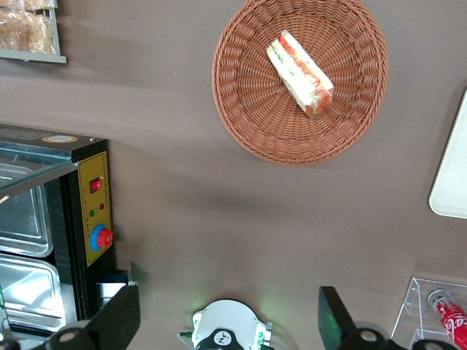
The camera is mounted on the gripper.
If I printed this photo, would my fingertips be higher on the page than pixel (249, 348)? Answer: Yes
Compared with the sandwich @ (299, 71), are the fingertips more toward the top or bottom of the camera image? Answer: Bottom
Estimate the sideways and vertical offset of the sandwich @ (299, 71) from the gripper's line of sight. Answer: Right 8.4 centimeters; up 18.6 centimeters
